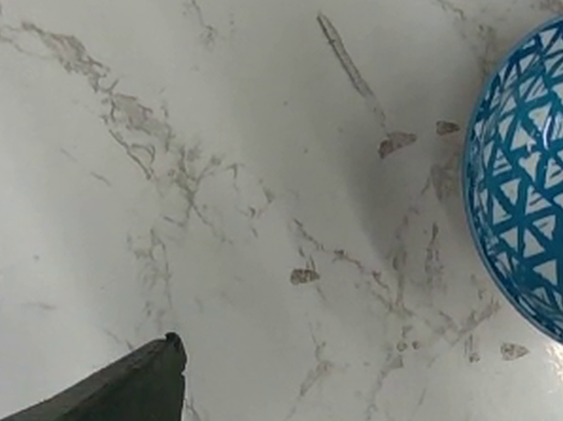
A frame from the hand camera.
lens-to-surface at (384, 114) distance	28.4 cm.
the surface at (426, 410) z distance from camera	27.0 cm.
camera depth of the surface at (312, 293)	27.6 cm.
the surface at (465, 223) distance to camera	27.9 cm.
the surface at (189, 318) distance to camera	27.5 cm.
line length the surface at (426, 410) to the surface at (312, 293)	6.1 cm.
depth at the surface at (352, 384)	27.1 cm.
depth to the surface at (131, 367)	12.8 cm.
